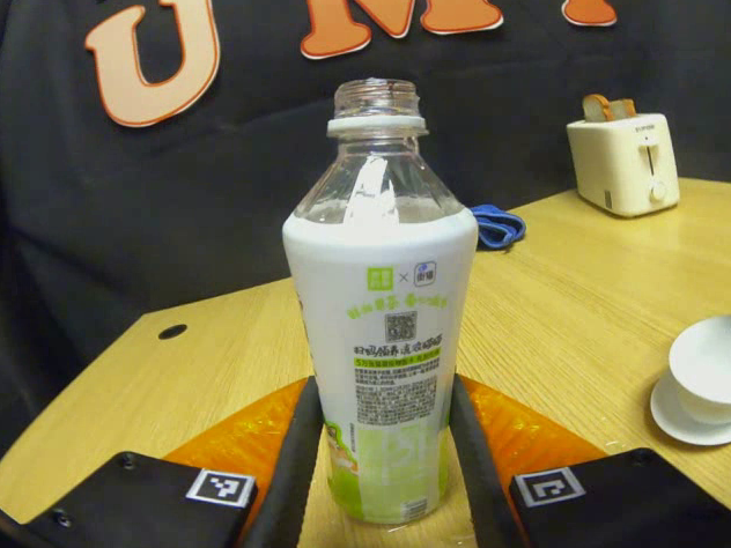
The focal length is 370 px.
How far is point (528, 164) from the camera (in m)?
0.618
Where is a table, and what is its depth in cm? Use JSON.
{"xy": [602, 298], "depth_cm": 28.4}
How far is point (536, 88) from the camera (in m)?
0.569
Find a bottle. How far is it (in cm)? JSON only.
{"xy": [382, 310], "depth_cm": 9.0}
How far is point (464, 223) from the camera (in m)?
0.094
